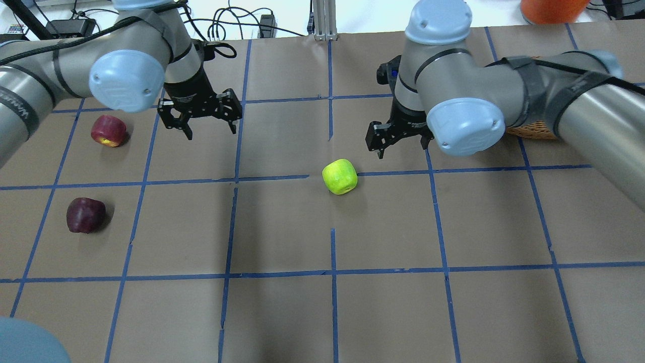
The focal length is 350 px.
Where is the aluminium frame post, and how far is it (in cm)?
(325, 29), 103.5 cm
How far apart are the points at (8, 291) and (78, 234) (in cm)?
18.3
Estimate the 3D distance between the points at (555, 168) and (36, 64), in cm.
101.8
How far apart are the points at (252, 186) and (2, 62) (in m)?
0.541
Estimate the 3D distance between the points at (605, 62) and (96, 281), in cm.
100.0
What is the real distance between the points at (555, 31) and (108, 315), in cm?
139.2
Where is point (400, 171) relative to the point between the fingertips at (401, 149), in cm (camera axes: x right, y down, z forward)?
3.3, 4.1, 16.0
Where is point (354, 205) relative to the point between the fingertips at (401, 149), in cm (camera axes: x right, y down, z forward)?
-8.5, 12.3, 13.2
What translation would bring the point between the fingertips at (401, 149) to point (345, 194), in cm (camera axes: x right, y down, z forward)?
-10.6, 9.6, 14.5
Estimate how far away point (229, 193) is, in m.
0.876
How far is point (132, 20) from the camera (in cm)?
44.5
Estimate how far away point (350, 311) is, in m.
0.748
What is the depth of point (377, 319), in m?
0.741
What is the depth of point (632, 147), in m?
0.315
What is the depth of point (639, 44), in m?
0.995
